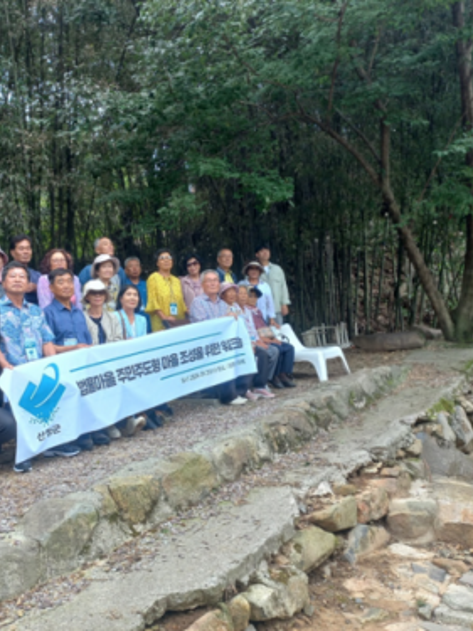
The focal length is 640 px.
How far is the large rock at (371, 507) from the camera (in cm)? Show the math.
Edges: (373, 488), (373, 521)
True span ≈ 19.6 cm
Apparent span = 521 - 488 = 33 px
Depth = focal length * true span / apparent span = 640 * 19.6 / 33 = 380.1 cm
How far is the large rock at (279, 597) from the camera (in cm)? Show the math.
Edges: (243, 593), (309, 594)
True span ≈ 28.2 cm
Apparent span = sqrt((309 - 243)^2 + (594 - 593)^2) = 66 px
Depth = focal length * true span / apparent span = 640 * 28.2 / 66 = 273.5 cm
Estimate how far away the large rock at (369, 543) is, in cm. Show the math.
Edges: (342, 554), (386, 529)
True span ≈ 28.4 cm
Apparent span = sqrt((386 - 342)^2 + (554 - 529)^2) = 51 px
Depth = focal length * true span / apparent span = 640 * 28.4 / 51 = 356.4 cm
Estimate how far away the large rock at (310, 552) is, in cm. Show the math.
Edges: (325, 530), (296, 566)
True span ≈ 23.1 cm
Apparent span = sqrt((325 - 296)^2 + (566 - 530)^2) = 46 px
Depth = focal length * true span / apparent span = 640 * 23.1 / 46 = 321.4 cm
